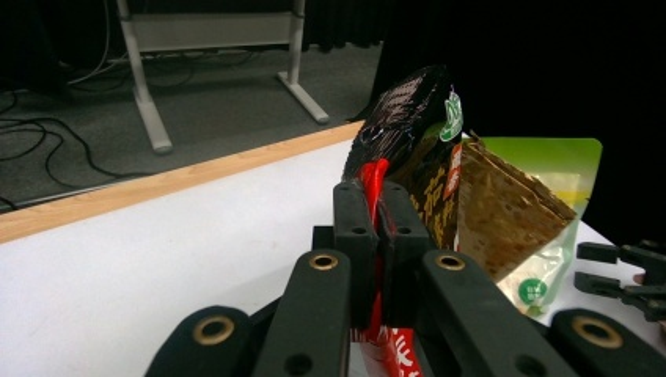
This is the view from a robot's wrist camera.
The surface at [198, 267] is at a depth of 0.4 meters.
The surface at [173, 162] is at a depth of 1.3 meters.
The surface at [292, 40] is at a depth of 1.7 meters.
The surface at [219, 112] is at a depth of 1.6 meters.
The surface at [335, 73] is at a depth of 2.1 meters.
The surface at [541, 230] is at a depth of 0.2 meters.
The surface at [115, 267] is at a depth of 0.3 meters.
